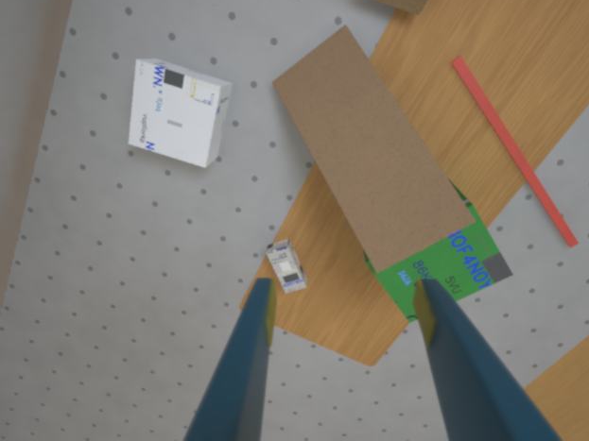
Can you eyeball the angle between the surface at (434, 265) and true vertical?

about 90 deg

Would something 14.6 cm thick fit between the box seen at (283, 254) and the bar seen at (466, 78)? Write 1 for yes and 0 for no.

1

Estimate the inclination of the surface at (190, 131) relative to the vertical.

about 90 deg

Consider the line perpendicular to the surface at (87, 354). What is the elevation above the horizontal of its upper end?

about 90 deg

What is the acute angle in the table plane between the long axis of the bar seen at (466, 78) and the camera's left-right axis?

about 49 deg

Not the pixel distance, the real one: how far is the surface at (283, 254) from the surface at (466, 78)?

about 27.2 cm

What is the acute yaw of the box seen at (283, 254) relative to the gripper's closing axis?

about 70 deg

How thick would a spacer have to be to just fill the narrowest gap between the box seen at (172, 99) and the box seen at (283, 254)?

about 12.4 cm

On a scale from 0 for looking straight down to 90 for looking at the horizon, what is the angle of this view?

about 26 deg

